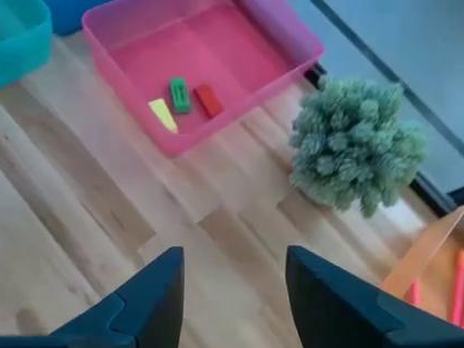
With the gripper at the image centre, which of its sides is more likely to bump the round spiky green plant, left or right? Answer: right
Is the green eraser inside a full-height crop that spans from the image's left edge to the gripper? Answer: yes
Relative to the gripper in the camera image, which side does the round spiky green plant occupy, left or right? Answer: right
In a top-to-bottom list of what's in the photo, would the green eraser be placed after the round spiky green plant? Answer: no
